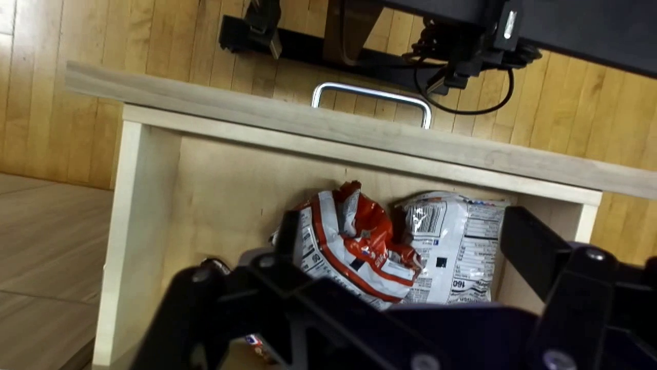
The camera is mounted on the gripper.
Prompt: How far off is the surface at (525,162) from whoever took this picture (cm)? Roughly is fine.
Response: 27

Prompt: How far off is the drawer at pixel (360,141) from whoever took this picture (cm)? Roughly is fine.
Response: 27

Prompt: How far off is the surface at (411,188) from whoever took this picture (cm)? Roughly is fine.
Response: 37

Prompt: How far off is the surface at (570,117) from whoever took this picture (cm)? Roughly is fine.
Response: 108

